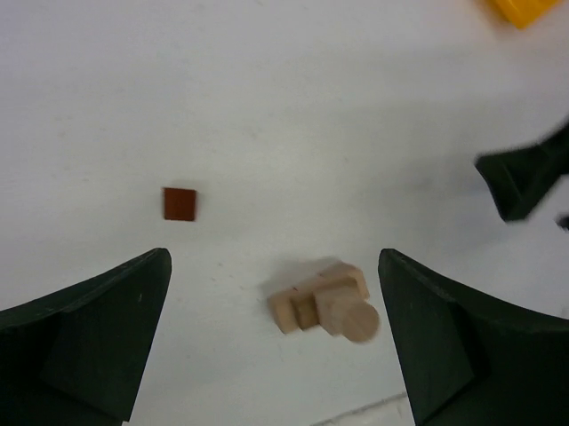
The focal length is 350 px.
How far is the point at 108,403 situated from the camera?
0.10 m

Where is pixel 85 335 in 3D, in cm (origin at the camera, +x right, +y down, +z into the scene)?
(-5.2, 3.0, 8.7)

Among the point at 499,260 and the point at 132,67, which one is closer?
the point at 132,67

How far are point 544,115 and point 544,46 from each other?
0.09m

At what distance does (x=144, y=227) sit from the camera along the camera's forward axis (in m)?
0.32

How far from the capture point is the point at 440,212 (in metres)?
0.40

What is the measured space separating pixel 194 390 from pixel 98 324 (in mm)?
279

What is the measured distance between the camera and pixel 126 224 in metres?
0.32

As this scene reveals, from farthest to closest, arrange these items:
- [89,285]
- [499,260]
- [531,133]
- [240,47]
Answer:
[531,133], [499,260], [240,47], [89,285]

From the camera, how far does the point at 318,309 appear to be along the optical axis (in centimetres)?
29.6

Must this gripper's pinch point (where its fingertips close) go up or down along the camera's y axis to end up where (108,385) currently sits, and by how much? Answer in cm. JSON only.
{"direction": "down", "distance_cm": 2.5}

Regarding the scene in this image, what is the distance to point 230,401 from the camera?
1.112 ft

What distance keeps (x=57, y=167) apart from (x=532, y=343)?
1.180ft

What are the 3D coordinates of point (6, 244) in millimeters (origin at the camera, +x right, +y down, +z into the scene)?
(-246, 25, 297)

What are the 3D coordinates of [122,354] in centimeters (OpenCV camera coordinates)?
(-5.2, 4.3, 10.7)

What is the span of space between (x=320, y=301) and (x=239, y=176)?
14.6cm

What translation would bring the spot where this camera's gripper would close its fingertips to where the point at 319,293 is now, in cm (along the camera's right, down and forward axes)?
(3.4, 4.3, 15.4)

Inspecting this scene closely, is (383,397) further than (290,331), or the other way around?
(383,397)

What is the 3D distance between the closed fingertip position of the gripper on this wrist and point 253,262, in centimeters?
20.2

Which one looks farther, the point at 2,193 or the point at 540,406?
the point at 2,193

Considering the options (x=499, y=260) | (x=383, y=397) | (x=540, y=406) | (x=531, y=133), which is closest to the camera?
(x=540, y=406)

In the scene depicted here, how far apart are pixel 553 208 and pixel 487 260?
0.12 m

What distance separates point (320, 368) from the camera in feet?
1.21

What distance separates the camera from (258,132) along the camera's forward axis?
353 mm

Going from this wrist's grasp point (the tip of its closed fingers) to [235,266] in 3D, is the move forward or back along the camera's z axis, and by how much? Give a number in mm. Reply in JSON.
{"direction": "forward", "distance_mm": 194}

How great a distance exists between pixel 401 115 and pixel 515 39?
0.637ft

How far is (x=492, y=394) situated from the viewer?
69mm
